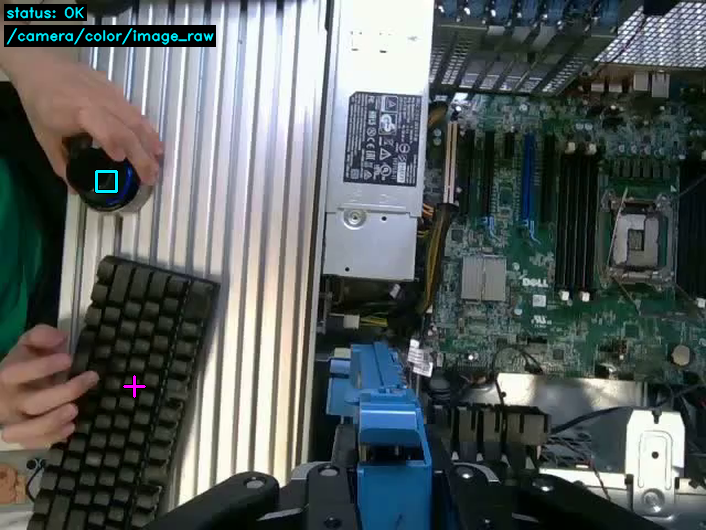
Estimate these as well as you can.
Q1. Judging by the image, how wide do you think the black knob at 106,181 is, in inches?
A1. Just about 2.0 inches.

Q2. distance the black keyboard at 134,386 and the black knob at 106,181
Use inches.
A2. I get 8.0 inches.

